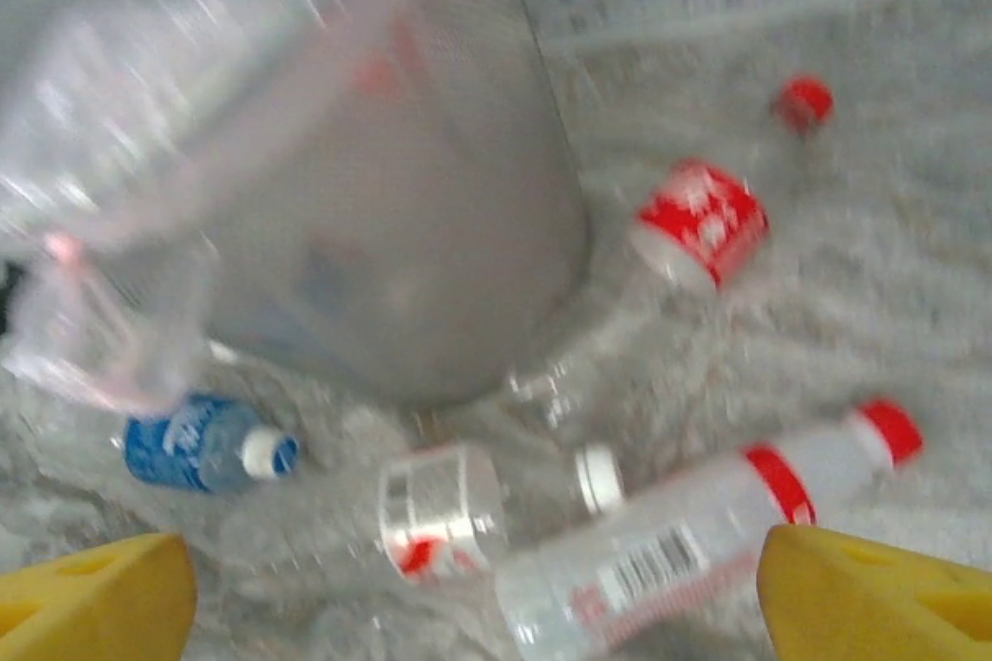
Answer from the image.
Which is nearer the right edge of the frame, the small blue bottle seen at 198,442 or the barcoded bottle seen at 681,557?
the barcoded bottle
After a vertical flip (top swapped with bottom), which half of the image would the small blue bottle seen at 198,442 be in, left or right?
left
Which edge of the photo, left or right, is the barcoded bottle seen at 681,557 nearer to?
right
Suppose a radar at the camera lens pinged once. Would the echo off the small blue bottle seen at 198,442 arrive after the echo off the barcoded bottle seen at 681,557?
yes
